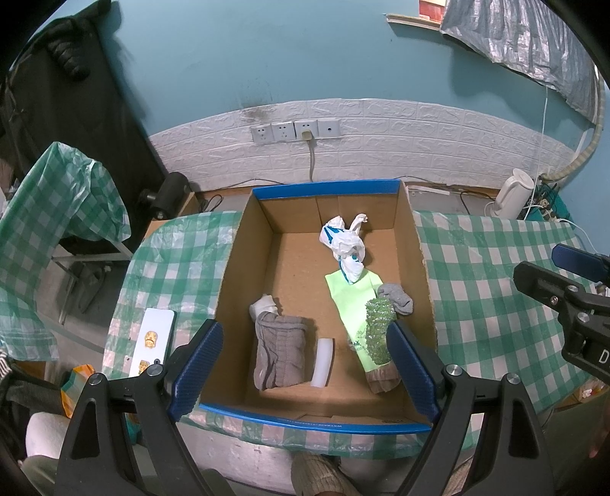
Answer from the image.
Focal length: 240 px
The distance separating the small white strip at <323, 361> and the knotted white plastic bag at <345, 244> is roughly 15.8 cm.
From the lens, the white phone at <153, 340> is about 33.7 cm away.
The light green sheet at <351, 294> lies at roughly 32.3 cm from the camera.
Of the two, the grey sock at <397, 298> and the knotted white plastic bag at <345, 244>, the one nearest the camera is the grey sock.
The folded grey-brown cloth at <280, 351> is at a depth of 25.8 cm.
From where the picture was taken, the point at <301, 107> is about 70.0 cm away.
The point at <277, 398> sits 27.3 cm from the camera.
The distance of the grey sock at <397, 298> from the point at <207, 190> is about 107.2 cm.
